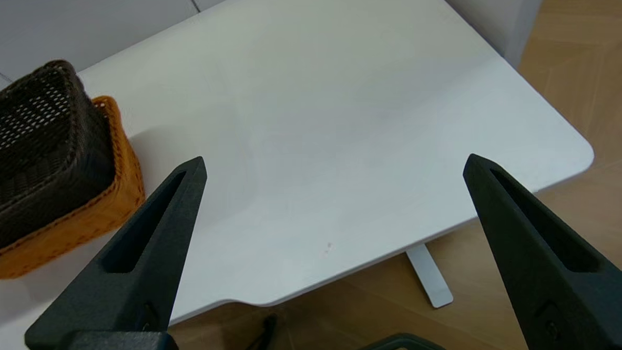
Question: How far is the spot at x=322, y=214 from the spot at x=216, y=211 (inches)? Number only.
Answer: 5

Question: Can you estimate how far the spot at x=210, y=133 is from the spot at x=159, y=143 (inches)? Number only.
Answer: 3

Question: From where this photo was taken, how far away is the spot at x=210, y=133 (inches)? Number only.
Answer: 18

Question: Which one's nearer, the spot at x=159, y=143 or the spot at x=216, y=211?
Answer: spot at x=216, y=211

